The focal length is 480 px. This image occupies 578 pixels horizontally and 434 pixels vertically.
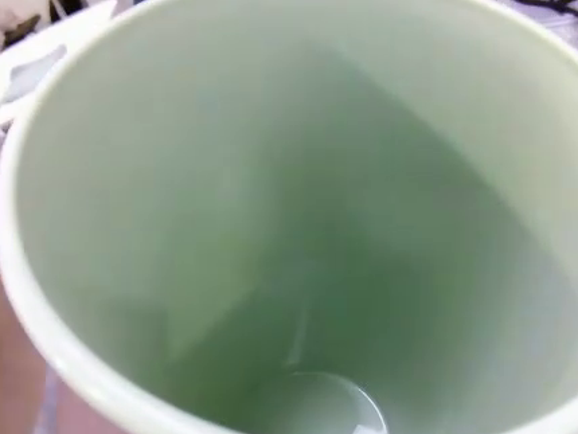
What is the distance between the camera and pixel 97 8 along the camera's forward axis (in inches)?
55.84

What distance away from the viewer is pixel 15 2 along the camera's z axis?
3083 mm

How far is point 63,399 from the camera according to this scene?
49.2 centimetres

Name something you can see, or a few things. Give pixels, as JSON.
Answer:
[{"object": "green cup", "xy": [323, 218]}]

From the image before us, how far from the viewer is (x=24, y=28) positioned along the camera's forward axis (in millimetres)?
3099
